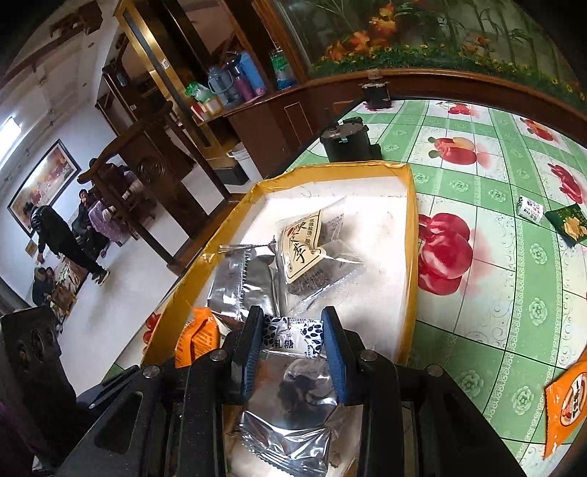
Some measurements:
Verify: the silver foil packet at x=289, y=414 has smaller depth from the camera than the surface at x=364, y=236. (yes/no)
Yes.
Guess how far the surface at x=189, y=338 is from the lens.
Looks like 128 millimeters.
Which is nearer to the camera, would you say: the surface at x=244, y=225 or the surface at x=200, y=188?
The surface at x=244, y=225 is closer to the camera.
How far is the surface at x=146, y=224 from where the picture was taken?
Close to 2641 millimeters.
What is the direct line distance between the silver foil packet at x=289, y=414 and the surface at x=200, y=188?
My estimate is 2790 millimeters.
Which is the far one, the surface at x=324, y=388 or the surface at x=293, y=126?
I think the surface at x=293, y=126.
